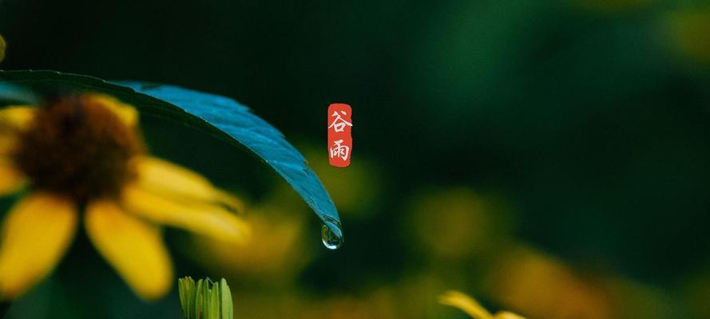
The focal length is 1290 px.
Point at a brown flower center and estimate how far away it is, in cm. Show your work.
Pixel: (78, 148)
Edges: (19, 140), (140, 151)
Size in pixels = √((140 − 19)² + (151 − 140)²) = 121 px
True size ≈ 1.4 cm
Depth = focal length × true size / size in pixels = 1290 × 1.4 / 121 = 14.9 cm
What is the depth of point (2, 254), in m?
0.12
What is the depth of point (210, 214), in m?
0.15
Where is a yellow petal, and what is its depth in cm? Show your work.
Pixel: (185, 214)
Edges: (123, 197), (249, 232)
Size in pixels = √((249 − 123)² + (232 − 197)²) = 131 px
True size ≈ 1.5 cm
Depth = focal length × true size / size in pixels = 1290 × 1.5 / 131 = 14.8 cm
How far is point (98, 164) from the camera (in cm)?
15.1
